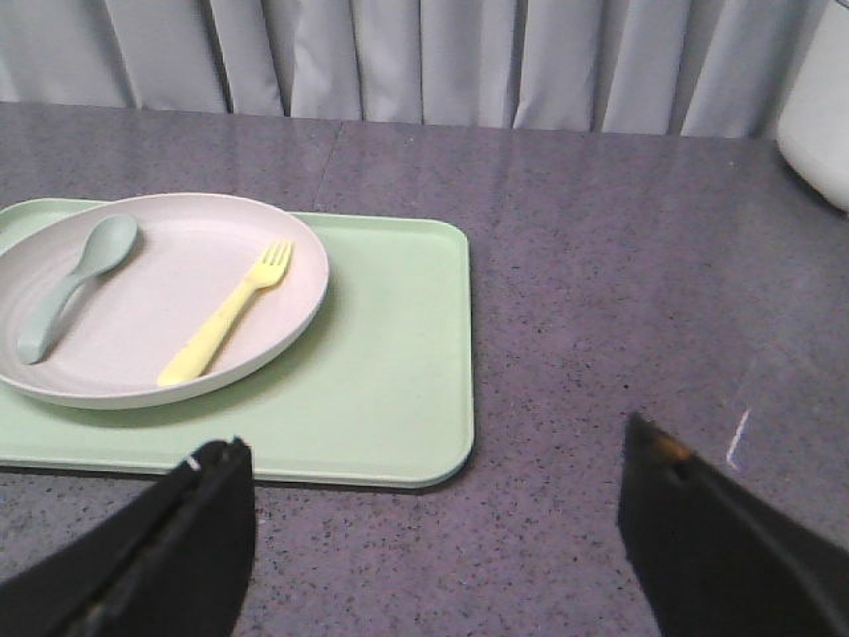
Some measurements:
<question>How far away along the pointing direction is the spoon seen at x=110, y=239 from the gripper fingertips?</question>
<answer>376mm.</answer>
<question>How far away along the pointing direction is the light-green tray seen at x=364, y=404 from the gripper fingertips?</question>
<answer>244mm.</answer>
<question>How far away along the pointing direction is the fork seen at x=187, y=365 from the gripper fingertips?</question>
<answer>255mm.</answer>
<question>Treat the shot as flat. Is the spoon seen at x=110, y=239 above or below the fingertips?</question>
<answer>Above.</answer>
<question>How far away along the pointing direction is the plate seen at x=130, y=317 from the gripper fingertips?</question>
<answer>313mm.</answer>
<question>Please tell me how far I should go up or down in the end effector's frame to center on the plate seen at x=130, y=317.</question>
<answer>94mm down.</answer>
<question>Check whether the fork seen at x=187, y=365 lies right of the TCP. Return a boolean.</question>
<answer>False</answer>
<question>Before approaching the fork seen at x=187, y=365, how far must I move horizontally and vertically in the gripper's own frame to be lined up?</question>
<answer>144mm left and 102mm down.</answer>
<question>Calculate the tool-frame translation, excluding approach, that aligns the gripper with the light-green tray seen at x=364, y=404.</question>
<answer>38mm left and 122mm down.</answer>
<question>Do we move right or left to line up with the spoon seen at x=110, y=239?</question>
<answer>Left.</answer>
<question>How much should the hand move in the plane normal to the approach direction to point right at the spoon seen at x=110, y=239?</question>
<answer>236mm left and 57mm down.</answer>
